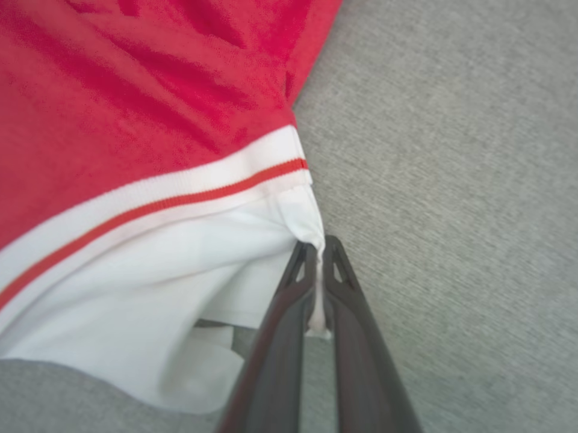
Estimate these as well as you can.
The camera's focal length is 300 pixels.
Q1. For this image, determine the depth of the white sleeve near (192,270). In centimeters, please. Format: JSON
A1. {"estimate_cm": 10.3}

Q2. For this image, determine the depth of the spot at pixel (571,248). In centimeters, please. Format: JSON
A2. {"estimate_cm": 10.6}

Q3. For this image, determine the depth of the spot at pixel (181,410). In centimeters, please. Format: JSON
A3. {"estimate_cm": 10.7}

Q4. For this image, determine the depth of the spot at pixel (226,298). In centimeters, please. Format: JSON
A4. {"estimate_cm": 10.9}

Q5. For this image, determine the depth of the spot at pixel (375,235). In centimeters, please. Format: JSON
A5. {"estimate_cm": 10.7}

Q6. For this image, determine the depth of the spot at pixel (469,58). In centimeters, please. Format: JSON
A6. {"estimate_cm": 11.0}

